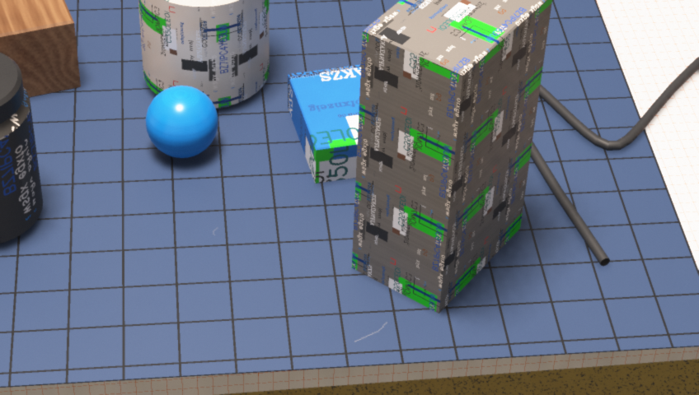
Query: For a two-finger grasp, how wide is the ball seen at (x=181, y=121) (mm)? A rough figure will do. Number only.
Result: 42
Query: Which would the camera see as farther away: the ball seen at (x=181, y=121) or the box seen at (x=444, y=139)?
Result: ball
